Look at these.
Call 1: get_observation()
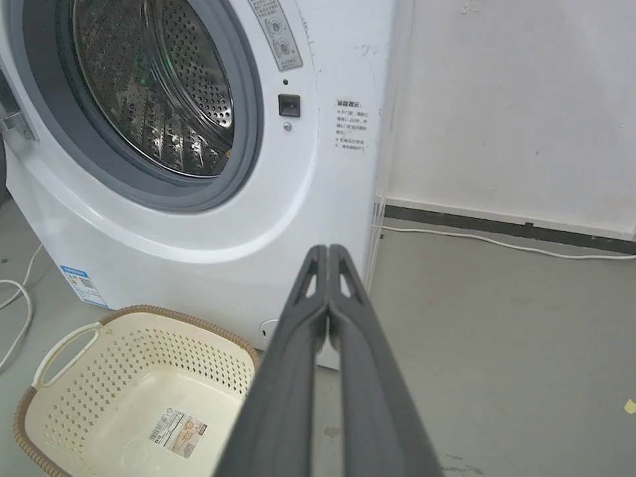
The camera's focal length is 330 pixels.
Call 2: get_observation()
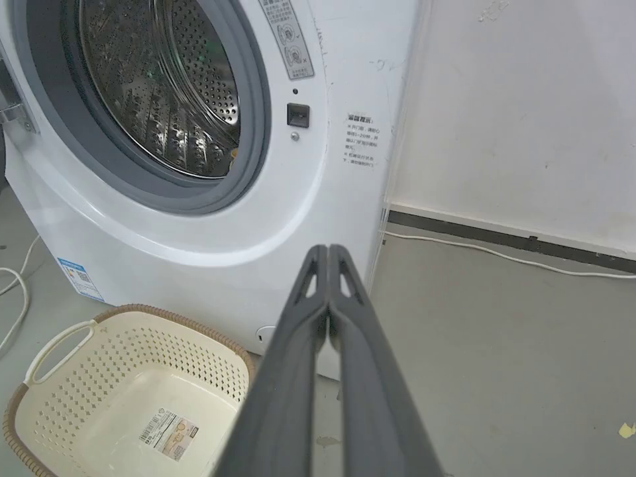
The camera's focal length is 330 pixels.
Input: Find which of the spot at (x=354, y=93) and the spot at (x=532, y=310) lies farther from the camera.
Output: spot at (x=532, y=310)
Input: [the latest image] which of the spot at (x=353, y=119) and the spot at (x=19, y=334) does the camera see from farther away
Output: spot at (x=19, y=334)
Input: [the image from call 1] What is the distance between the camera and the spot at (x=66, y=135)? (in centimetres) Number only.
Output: 47.3
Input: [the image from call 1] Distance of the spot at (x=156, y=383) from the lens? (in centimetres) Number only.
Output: 60.3
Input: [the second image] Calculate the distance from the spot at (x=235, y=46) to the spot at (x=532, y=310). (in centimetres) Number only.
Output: 81.7
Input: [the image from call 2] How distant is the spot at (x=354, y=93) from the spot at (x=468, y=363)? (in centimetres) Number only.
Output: 59.7
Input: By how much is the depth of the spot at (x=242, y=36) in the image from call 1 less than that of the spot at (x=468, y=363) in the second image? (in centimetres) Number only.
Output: 32.0
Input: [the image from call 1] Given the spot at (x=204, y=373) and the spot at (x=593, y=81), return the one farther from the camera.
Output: spot at (x=593, y=81)
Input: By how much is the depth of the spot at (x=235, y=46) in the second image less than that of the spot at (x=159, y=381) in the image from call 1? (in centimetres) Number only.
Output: 28.6
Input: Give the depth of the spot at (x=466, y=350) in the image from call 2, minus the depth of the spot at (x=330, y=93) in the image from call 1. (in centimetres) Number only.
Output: 35.7
